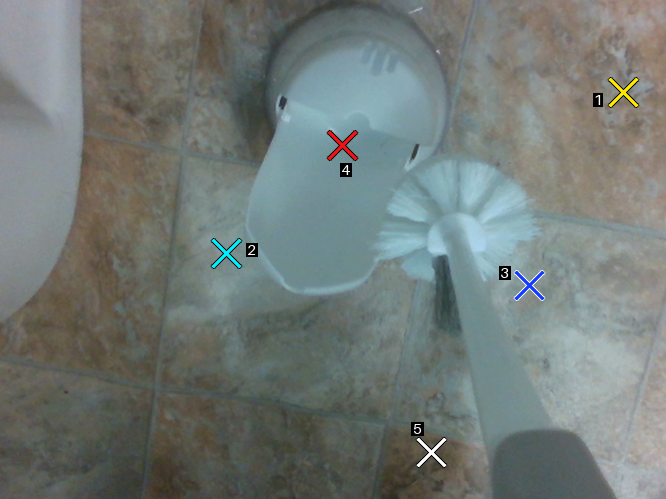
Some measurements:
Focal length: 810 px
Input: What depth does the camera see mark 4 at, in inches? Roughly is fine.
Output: 22 inches.
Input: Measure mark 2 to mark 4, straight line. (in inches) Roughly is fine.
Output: 6 inches.
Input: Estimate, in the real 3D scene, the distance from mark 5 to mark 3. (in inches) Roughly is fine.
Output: 7 inches.
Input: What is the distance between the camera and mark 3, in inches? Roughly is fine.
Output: 26 inches.
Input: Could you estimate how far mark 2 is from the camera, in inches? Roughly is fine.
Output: 26 inches.
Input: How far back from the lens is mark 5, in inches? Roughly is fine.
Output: 27 inches.
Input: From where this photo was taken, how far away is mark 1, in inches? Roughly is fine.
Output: 24 inches.
